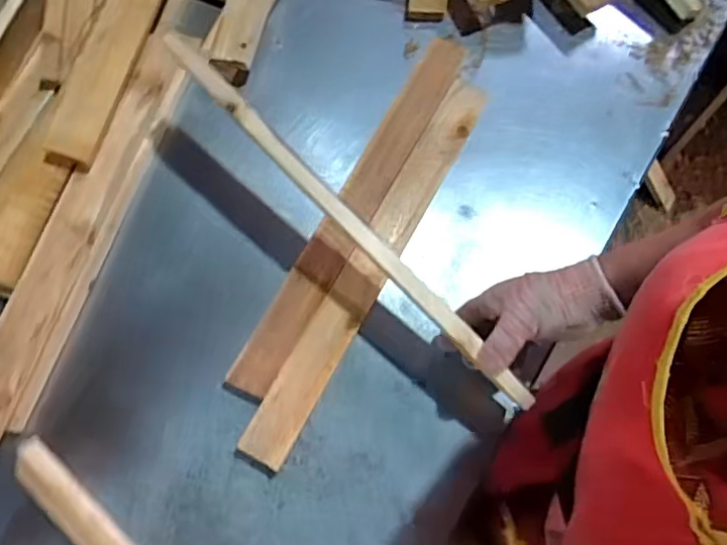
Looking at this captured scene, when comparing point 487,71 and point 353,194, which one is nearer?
point 353,194

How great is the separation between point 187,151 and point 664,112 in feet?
2.043

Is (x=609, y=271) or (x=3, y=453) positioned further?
(x=3, y=453)

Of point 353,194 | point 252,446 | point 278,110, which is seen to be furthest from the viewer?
point 278,110

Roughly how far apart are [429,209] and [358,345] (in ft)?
0.610

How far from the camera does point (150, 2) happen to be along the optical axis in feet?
2.445

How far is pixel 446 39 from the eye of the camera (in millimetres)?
790

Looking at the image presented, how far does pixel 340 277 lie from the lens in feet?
2.158

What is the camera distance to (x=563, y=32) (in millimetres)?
795

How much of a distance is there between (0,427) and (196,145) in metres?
0.380

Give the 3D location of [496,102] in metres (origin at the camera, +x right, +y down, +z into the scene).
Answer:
(0.171, -0.220, 0.751)

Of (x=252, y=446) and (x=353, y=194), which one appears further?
(x=353, y=194)

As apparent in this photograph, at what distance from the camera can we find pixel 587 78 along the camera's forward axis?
776 mm

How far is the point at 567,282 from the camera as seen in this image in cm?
53.4

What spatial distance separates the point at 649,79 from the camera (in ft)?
2.561

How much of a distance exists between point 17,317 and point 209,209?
0.235m

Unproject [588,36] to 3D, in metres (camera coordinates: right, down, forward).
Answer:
(0.305, -0.320, 0.791)

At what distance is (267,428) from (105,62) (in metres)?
0.474

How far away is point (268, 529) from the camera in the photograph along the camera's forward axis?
0.585 m

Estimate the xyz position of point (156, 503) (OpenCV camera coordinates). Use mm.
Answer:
(-215, 239, 603)

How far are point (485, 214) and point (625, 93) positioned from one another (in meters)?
0.272

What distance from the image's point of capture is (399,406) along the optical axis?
62.6 centimetres

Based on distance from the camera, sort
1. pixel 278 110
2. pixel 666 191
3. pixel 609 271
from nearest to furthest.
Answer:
pixel 609 271 < pixel 278 110 < pixel 666 191
